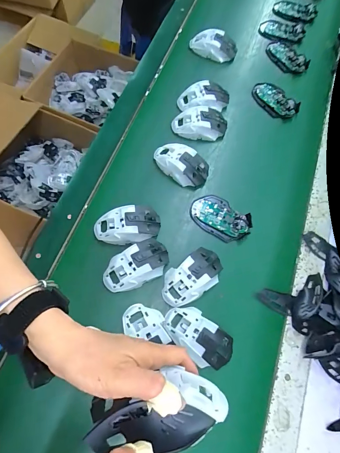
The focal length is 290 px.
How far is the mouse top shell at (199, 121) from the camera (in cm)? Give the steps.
Edges: (171, 122), (227, 127)
Real size ≈ 11.9 cm
Size in pixels = sqrt((227 - 171)^2 + (127 - 122)^2) = 56 px
Depth = focal length * real size / size in pixels = 290 * 11.9 / 56 = 61.6 cm
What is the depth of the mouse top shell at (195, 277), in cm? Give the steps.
Edges: (163, 298), (219, 258)
Real size ≈ 11.8 cm
Size in pixels = sqrt((219 - 163)^2 + (298 - 258)^2) = 69 px
Depth = focal length * real size / size in pixels = 290 * 11.8 / 69 = 49.6 cm
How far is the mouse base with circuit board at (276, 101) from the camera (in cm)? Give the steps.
Edges: (253, 87), (294, 116)
Real size ≈ 11.5 cm
Size in pixels = sqrt((294 - 253)^2 + (116 - 87)^2) = 50 px
Depth = focal length * real size / size in pixels = 290 * 11.5 / 50 = 66.7 cm
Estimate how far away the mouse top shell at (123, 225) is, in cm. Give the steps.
Edges: (93, 232), (160, 218)
Real size ≈ 12.2 cm
Size in pixels = sqrt((160 - 93)^2 + (232 - 218)^2) = 68 px
Depth = focal length * real size / size in pixels = 290 * 12.2 / 68 = 52.0 cm
